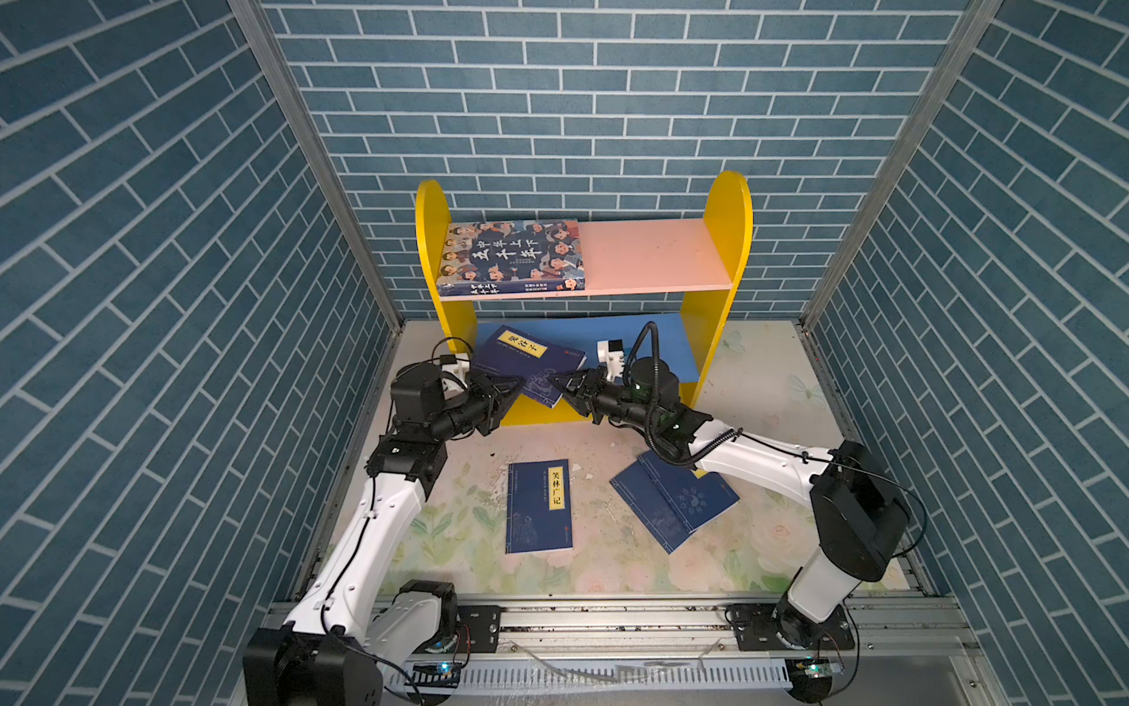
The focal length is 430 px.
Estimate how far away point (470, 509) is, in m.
0.896
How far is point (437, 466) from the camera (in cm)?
58.6
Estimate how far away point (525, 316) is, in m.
1.284
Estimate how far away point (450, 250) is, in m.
0.743
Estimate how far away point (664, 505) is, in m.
0.886
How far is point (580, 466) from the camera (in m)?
0.959
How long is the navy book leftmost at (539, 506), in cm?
19.0
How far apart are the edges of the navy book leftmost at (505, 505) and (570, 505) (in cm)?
13.2
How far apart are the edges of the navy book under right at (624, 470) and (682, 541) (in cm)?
18.0
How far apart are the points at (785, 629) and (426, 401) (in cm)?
64.5
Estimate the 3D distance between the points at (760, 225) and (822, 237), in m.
0.169
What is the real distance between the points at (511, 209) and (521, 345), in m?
0.381
